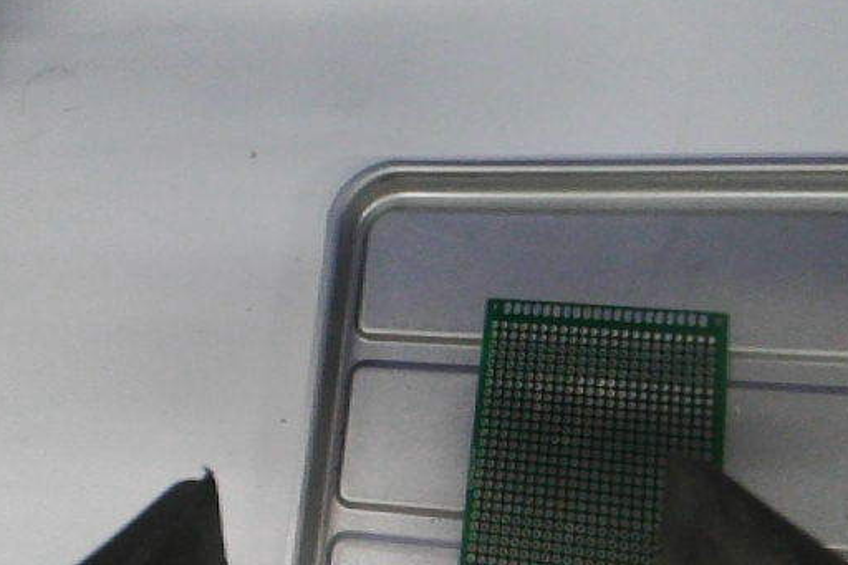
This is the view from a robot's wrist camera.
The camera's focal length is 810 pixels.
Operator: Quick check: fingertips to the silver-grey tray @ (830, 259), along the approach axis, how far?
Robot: about 98 mm
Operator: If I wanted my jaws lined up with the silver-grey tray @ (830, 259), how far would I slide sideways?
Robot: 97 mm to the right
